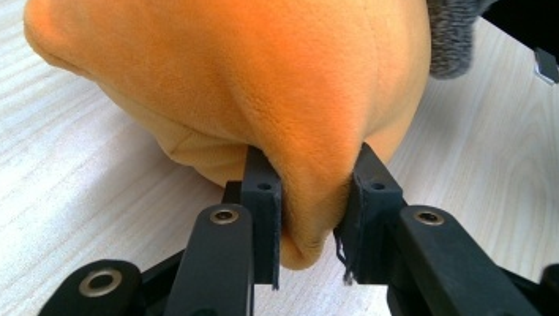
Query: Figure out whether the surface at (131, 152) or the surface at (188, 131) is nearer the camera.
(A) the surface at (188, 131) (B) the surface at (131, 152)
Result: A
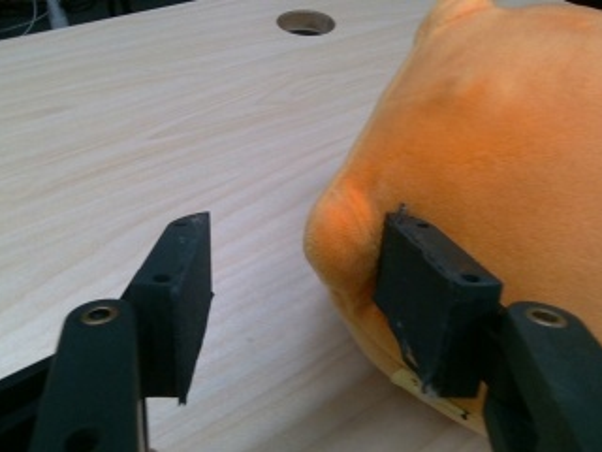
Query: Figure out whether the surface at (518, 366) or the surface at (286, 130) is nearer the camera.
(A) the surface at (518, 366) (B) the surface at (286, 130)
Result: A
